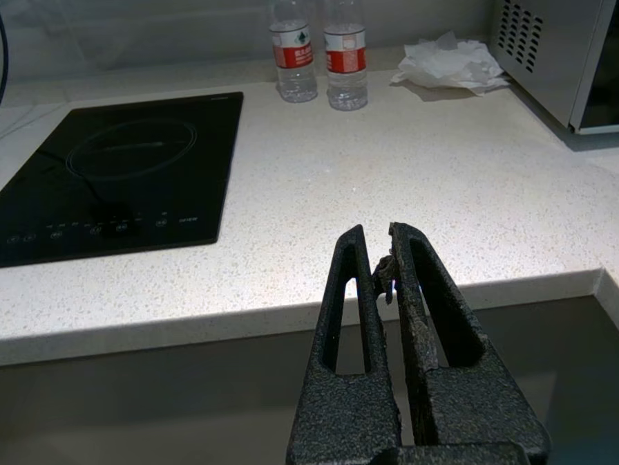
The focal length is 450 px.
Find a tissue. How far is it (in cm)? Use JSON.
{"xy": [443, 63], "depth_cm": 79.6}
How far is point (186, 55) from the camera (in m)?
0.844
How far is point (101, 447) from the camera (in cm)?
58.5
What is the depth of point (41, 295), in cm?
45.9
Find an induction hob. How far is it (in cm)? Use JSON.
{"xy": [117, 189], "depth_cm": 59.5}
